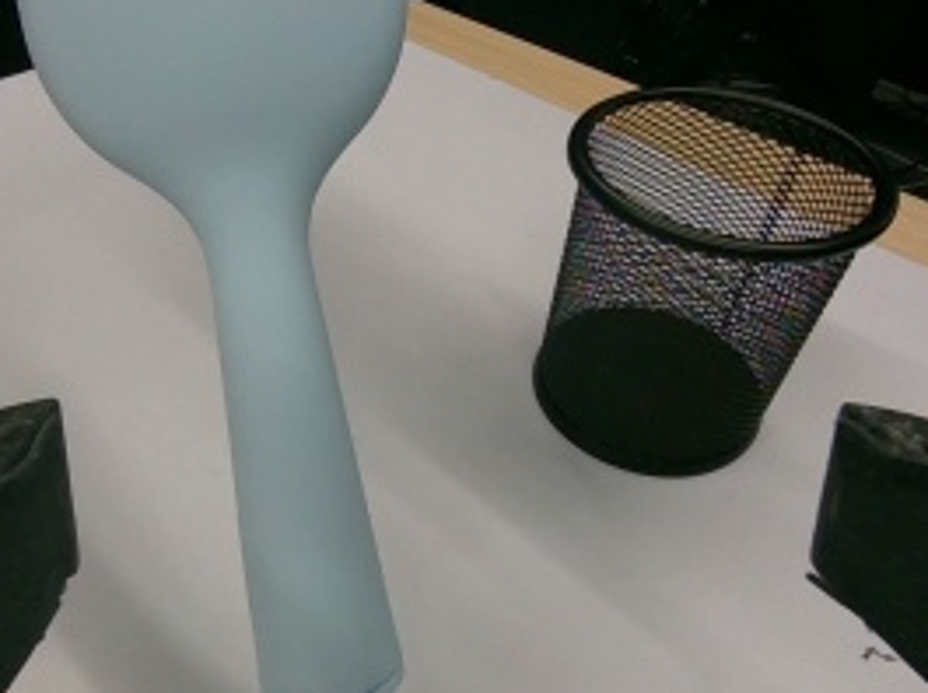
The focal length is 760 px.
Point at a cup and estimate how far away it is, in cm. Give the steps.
Position in the image: (737, 194)
Edge pixels: (685, 475), (744, 95)
Apparent size = sqrt((744 - 685)^2 + (475 - 95)^2) = 385 px
True size ≈ 12.6 cm
Distance = focal length * true size / apparent size = 760 * 12.6 / 385 = 24.9 cm
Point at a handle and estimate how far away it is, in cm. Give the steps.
Position in the image: (316, 582)
Edge pixels: (237, 470), (351, 454)
Apparent size = sqrt((351 - 237)^2 + (470 - 454)^2) = 115 px
True size ≈ 2.3 cm
Distance = focal length * true size / apparent size = 760 * 2.3 / 115 = 15.2 cm
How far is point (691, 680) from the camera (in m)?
0.211
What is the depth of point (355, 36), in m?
0.138
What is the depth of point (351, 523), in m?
0.152
